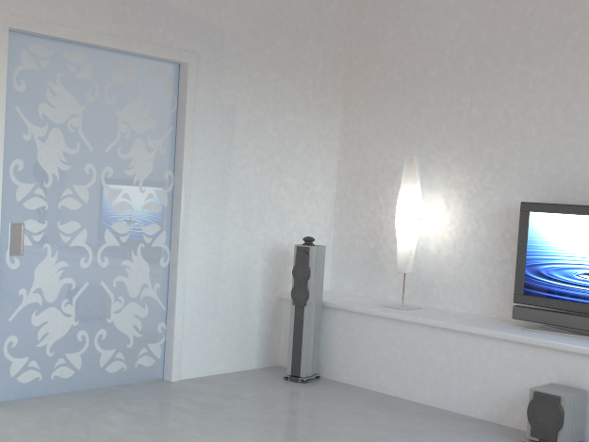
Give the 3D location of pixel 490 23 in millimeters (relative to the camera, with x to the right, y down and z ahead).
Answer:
(1554, -1567, 6619)

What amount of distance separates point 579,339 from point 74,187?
3659mm

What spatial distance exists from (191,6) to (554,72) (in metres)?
2.79

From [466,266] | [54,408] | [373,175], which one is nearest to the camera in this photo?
[54,408]

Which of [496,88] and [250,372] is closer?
[496,88]

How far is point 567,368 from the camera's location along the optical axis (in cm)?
545

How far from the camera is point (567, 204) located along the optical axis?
586 cm

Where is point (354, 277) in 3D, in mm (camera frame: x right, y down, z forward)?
(548, 514, 7561)

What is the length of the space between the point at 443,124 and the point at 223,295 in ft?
7.54

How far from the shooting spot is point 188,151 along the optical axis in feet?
21.3

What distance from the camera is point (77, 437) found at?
4963mm

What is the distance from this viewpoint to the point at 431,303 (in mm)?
6962

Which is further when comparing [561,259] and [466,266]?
[466,266]

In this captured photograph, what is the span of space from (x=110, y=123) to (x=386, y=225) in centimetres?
256

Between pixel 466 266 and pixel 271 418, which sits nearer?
pixel 271 418

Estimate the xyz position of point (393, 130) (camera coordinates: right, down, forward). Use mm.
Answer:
(864, -788, 7286)

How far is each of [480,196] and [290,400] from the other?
2.20m

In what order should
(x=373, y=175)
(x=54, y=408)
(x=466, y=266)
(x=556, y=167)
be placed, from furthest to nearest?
1. (x=373, y=175)
2. (x=466, y=266)
3. (x=556, y=167)
4. (x=54, y=408)

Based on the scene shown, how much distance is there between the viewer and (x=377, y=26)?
744 cm

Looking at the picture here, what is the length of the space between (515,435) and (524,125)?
7.71 feet

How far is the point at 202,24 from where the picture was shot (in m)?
6.54

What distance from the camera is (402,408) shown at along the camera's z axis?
609cm

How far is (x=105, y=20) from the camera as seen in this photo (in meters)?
5.94
